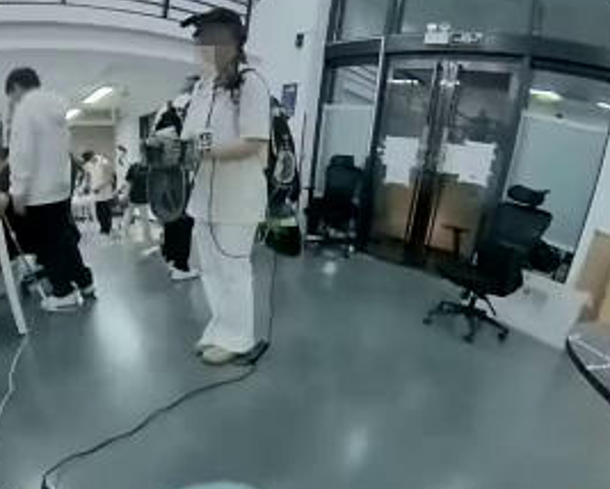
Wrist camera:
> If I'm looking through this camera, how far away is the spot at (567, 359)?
2.05 m
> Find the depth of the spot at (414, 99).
3.93 m
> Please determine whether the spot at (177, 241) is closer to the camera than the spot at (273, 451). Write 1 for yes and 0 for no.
0
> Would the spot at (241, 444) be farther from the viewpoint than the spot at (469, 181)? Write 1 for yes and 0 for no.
0
